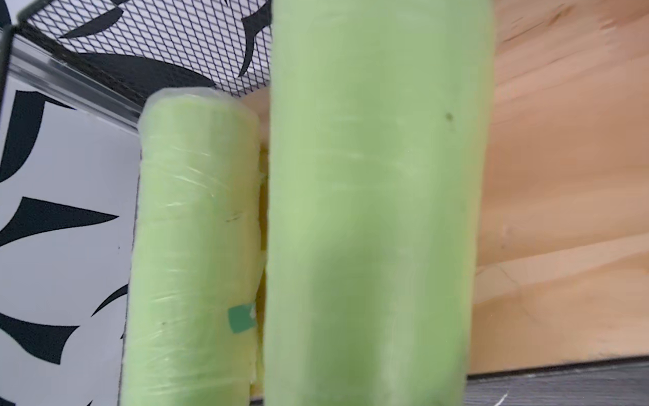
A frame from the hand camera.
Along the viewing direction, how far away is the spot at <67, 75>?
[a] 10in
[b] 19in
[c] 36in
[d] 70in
b

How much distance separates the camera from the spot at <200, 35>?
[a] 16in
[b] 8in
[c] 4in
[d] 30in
a

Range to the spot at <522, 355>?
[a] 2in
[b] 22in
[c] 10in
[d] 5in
d

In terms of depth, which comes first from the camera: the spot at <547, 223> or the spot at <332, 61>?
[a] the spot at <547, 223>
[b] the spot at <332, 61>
b

